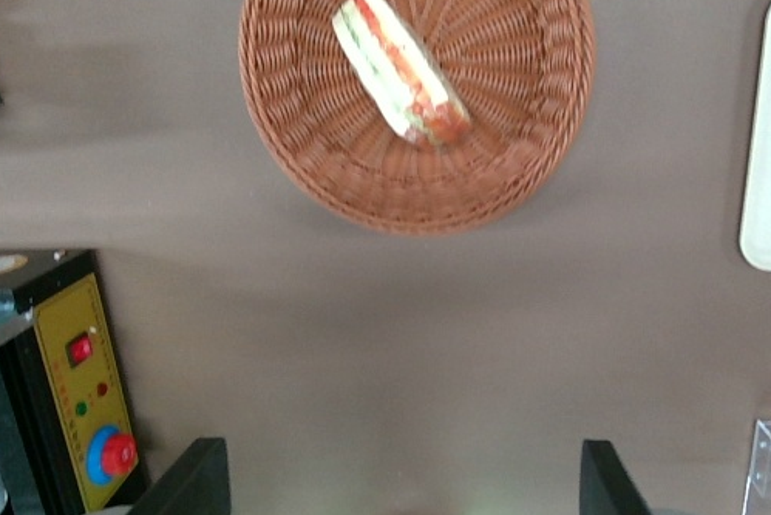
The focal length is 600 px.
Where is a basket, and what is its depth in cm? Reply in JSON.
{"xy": [314, 173], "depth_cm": 53.6}
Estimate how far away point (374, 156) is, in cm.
56.2
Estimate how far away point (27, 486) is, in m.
0.526
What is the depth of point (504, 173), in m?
0.543
